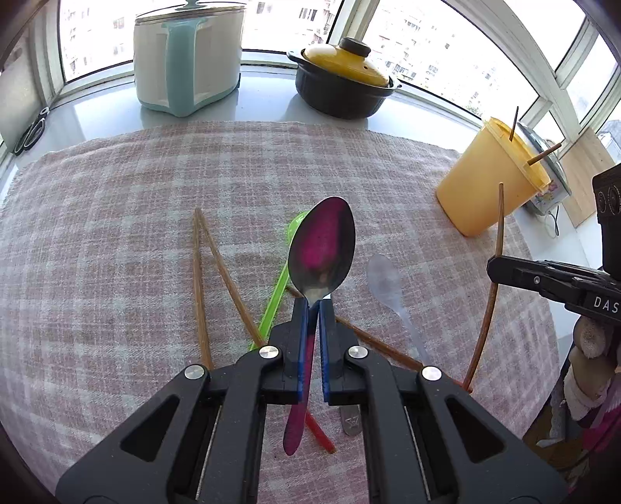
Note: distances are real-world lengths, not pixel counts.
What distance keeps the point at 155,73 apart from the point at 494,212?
457 millimetres

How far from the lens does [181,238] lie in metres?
0.183

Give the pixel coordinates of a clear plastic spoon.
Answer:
(386, 283)

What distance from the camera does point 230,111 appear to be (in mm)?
284

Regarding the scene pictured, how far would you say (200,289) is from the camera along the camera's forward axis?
0.169 m

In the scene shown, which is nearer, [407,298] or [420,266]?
[407,298]

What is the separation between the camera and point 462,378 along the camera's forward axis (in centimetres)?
18.5

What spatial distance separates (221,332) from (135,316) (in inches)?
2.85

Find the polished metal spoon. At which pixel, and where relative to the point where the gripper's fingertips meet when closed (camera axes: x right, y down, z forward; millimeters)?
(322, 252), offset (6, -31, -13)

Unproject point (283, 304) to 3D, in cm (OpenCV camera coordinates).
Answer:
(-2.2, 4.7, 18.2)

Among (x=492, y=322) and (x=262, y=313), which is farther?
(x=492, y=322)

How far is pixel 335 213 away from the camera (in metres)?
0.118

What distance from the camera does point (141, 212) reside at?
0.182 meters

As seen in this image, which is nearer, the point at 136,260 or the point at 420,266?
the point at 136,260

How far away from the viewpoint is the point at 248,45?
0.360m

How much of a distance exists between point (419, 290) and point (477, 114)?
83.9 cm

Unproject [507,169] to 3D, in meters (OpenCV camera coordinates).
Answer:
(0.216, -0.083, 0.188)

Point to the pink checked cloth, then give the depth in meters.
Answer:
[117, 233], 0.165 meters

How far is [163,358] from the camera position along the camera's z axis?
0.136 meters

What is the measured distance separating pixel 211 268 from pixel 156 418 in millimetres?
143
